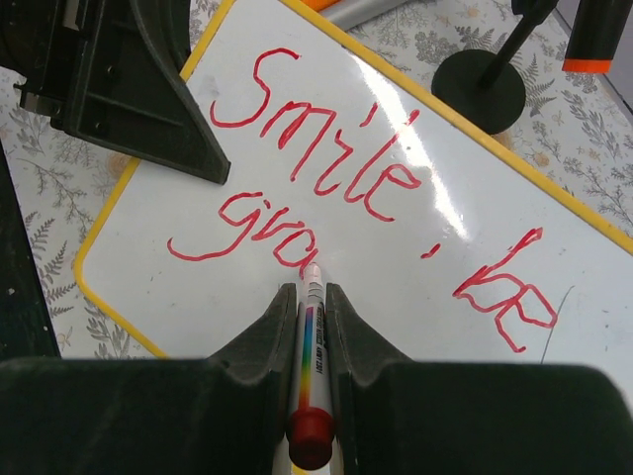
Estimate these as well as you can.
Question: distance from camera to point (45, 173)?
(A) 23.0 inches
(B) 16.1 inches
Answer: (B) 16.1 inches

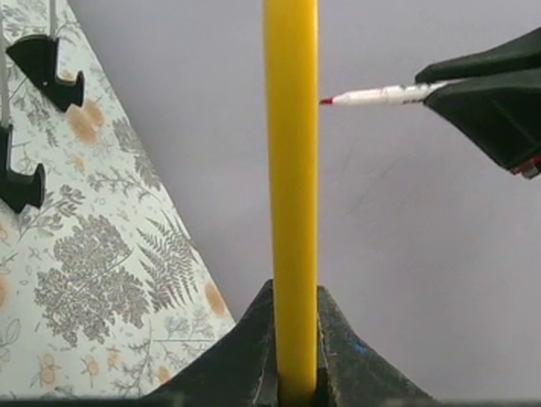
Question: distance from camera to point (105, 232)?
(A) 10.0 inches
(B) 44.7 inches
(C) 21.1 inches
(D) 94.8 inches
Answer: (C) 21.1 inches

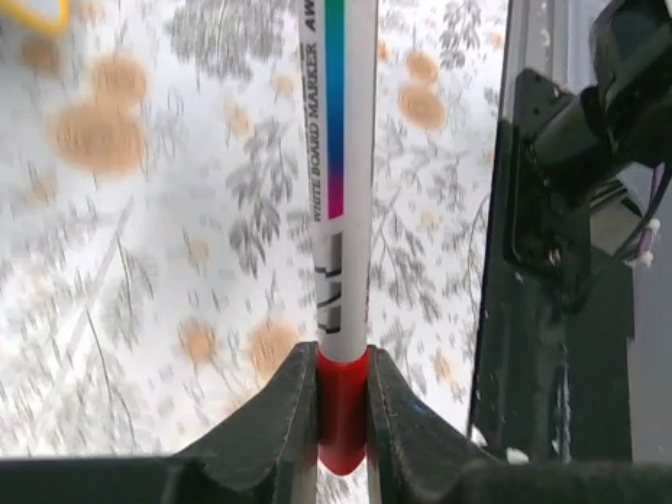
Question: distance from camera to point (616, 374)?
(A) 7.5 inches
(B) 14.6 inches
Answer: (B) 14.6 inches

